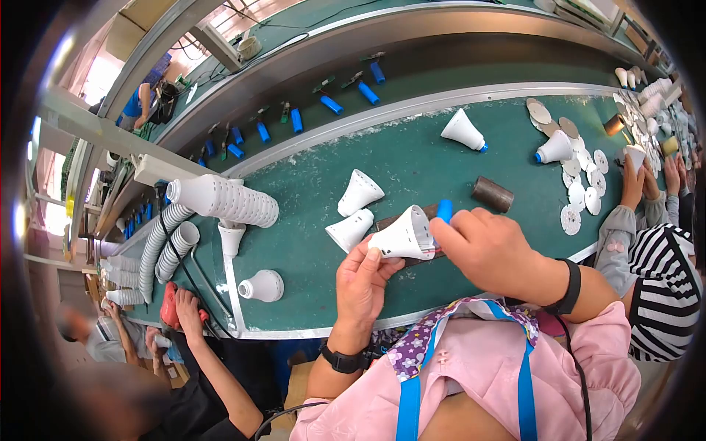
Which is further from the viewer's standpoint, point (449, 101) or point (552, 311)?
point (449, 101)

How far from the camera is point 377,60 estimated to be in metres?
0.46

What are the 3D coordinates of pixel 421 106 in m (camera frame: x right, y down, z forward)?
(0.115, -0.237, 0.421)

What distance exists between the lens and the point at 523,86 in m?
0.37

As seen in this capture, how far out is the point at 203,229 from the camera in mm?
494

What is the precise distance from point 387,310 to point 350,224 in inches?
6.34

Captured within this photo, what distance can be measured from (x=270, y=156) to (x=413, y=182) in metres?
0.32

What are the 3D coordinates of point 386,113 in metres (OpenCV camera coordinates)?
(0.043, -0.221, 0.433)

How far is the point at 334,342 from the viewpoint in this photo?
27.8cm

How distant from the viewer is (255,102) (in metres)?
0.52

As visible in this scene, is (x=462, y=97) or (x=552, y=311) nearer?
(x=552, y=311)

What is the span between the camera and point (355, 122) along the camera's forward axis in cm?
44.5

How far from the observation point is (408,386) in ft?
0.57

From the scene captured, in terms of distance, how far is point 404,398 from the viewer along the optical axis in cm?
16.2

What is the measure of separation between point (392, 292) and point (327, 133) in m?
0.34

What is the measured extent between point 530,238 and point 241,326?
0.64 meters

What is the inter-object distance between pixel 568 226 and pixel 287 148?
61.9cm

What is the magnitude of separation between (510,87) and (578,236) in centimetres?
36.5

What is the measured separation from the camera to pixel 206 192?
10.56 inches

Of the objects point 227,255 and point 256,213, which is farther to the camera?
point 227,255

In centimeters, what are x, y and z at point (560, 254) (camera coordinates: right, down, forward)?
(37.7, 6.6, 31.4)
